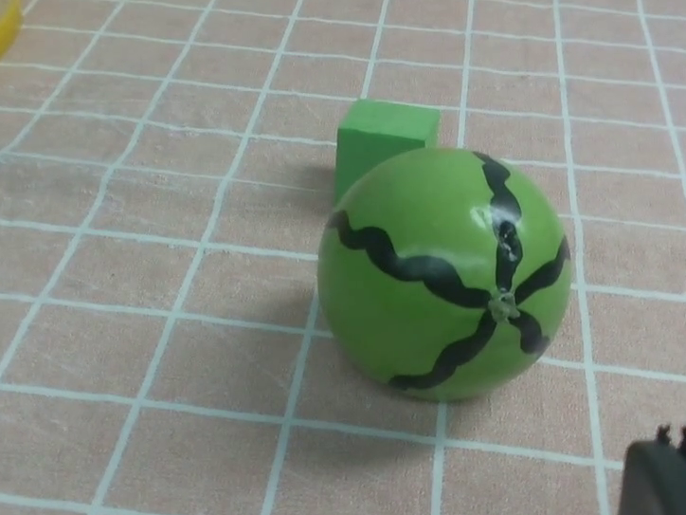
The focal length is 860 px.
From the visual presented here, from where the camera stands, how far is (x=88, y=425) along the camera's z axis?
0.868ft

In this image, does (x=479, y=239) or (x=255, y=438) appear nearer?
(x=479, y=239)

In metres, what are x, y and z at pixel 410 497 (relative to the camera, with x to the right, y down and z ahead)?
(0.020, 0.070, 0.248)

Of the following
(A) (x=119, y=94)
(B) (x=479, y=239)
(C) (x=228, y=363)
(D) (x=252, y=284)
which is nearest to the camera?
(B) (x=479, y=239)

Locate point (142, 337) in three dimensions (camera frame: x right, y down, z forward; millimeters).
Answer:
(-69, 27, 293)

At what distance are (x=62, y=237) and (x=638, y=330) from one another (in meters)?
0.217

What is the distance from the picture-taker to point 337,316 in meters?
0.251

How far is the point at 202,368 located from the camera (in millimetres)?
283

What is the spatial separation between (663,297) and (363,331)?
0.440 feet

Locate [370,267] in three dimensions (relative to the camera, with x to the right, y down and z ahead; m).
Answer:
(0.007, 0.003, 0.234)

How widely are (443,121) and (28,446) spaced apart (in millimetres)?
236

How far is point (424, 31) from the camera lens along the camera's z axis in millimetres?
471

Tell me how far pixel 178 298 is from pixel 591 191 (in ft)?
0.586

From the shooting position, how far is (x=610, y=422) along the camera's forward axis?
27.1cm

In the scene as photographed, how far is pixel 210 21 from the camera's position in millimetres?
474

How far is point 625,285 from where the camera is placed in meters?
0.321

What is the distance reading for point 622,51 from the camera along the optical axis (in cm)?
46.0

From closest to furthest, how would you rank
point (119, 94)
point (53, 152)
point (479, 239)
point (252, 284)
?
1. point (479, 239)
2. point (252, 284)
3. point (53, 152)
4. point (119, 94)

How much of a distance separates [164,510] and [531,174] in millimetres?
216

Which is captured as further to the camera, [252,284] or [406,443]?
[252,284]

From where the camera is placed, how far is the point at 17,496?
0.244 metres

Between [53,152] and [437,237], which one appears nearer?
[437,237]

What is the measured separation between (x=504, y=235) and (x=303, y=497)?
0.310ft
